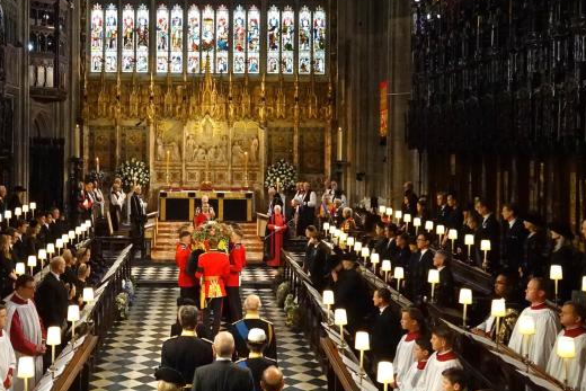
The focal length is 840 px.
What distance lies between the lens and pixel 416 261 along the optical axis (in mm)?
13154

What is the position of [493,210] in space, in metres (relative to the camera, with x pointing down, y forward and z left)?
(0.31, 19.35, -4.44)

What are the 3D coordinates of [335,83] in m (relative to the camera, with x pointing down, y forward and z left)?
(-4.55, 34.27, -1.70)

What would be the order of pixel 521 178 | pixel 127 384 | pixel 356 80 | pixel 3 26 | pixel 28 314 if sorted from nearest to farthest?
pixel 28 314 → pixel 127 384 → pixel 521 178 → pixel 3 26 → pixel 356 80

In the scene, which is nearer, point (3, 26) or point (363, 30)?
point (3, 26)

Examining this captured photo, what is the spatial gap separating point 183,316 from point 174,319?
8.44 m

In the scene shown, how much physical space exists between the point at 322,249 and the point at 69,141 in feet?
64.5

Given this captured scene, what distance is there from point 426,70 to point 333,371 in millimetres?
14098

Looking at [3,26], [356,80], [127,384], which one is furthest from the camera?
[356,80]

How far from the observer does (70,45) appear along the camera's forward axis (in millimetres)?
32348

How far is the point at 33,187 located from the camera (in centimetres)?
2951

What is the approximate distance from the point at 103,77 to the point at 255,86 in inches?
246

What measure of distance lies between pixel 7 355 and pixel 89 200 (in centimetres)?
1433

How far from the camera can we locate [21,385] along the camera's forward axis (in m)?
9.17

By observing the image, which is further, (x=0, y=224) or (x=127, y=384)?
(x=0, y=224)

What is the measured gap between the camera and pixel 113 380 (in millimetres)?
12244

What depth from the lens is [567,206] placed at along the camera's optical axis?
51.9 ft

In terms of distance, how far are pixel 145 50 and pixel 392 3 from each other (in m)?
10.8

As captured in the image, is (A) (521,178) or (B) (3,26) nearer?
(A) (521,178)

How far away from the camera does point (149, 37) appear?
34.1 m

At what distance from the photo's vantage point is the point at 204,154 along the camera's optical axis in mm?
33588

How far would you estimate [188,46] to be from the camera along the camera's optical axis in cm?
3425

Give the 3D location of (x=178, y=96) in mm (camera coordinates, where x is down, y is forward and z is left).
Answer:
(-4037, 33778, 4656)
